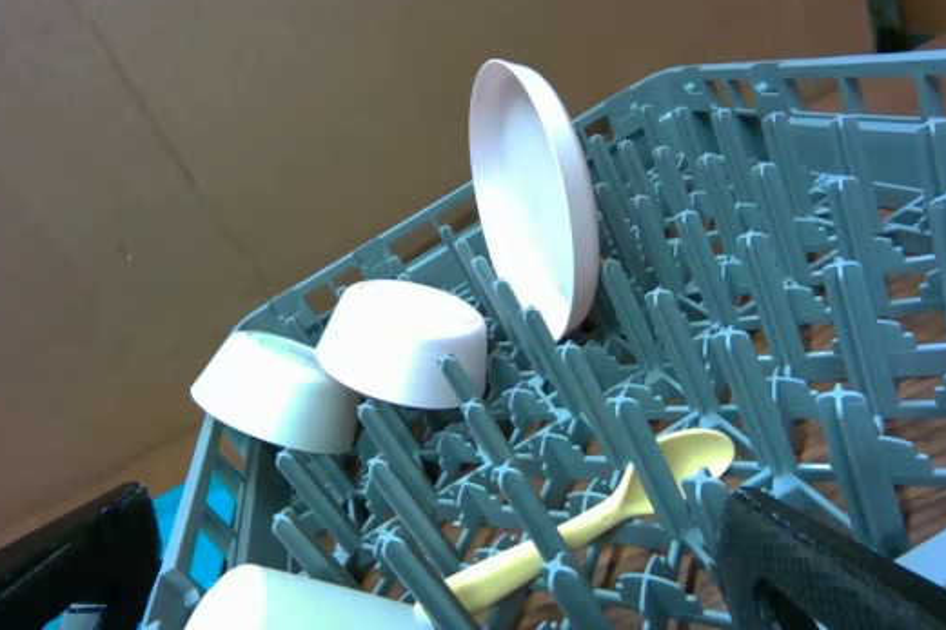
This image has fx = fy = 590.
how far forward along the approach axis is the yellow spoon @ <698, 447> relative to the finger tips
13.6 centimeters
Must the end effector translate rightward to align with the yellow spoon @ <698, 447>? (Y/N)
Y
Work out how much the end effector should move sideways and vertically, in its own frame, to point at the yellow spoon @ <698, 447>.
11.4 centimeters to the right, 9.4 centimeters down
